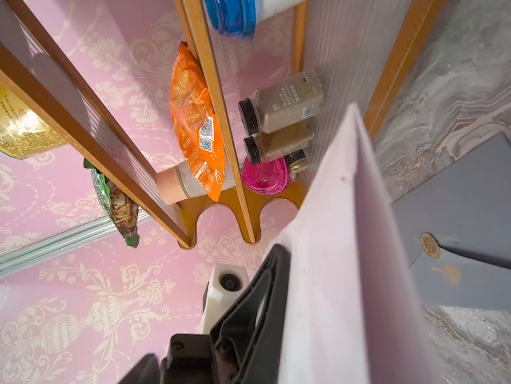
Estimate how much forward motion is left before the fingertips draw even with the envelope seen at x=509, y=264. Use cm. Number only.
9.4
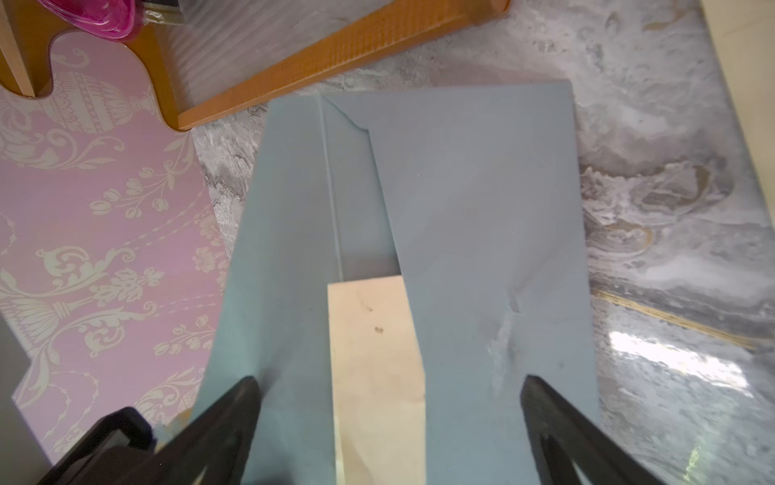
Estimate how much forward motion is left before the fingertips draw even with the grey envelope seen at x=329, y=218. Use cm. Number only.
4.0
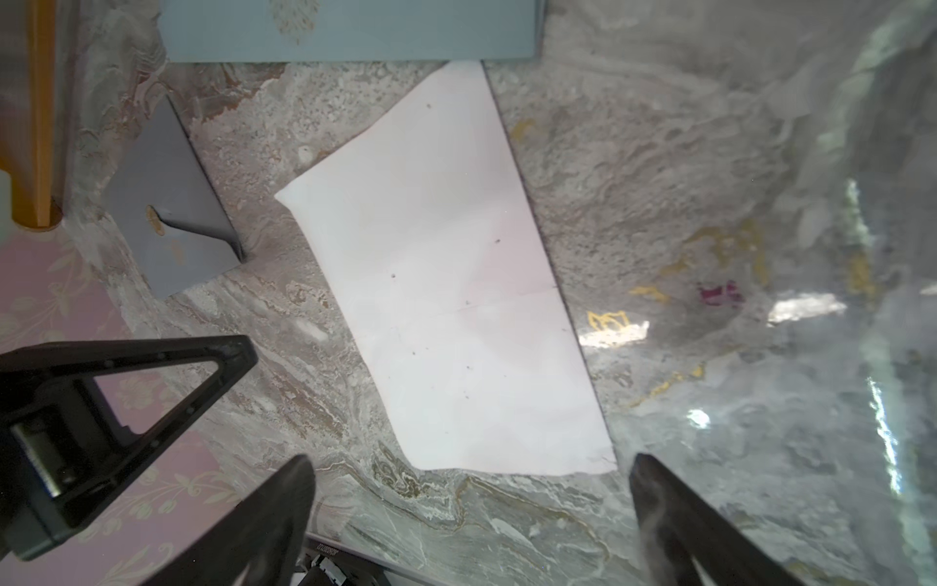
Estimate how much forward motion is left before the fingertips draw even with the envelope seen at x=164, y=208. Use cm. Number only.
20.5
